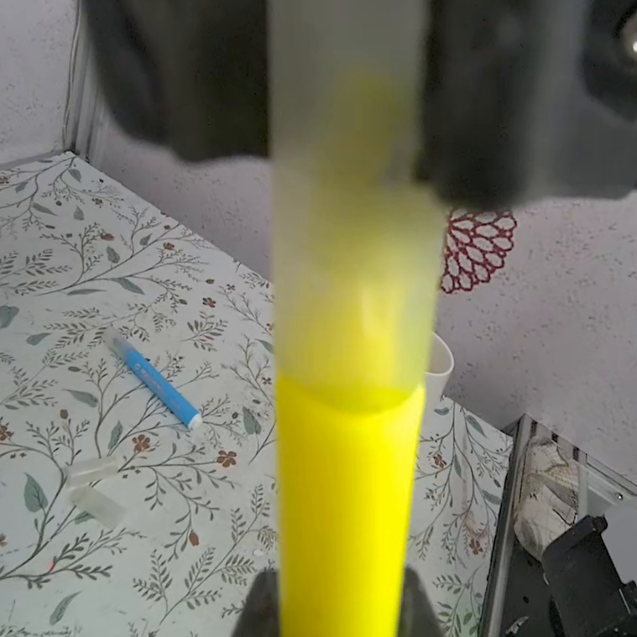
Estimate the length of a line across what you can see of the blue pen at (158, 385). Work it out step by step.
Real size ≈ 11.9 cm
Edges: (112, 339), (197, 424)
Size in the image = √((197 − 112)² + (424 − 339)²) = 120 px
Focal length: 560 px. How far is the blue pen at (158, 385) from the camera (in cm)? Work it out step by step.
Depth = focal length × real size ÷ size in the image = 560 × 11.9 ÷ 120 = 55.5 cm
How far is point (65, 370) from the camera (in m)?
0.51
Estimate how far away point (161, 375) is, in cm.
53.2
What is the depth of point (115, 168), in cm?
84.3
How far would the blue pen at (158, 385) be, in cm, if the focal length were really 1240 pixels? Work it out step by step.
Depth = focal length × real size ÷ size in the image = 1240 × 11.9 ÷ 120 = 123.0 cm
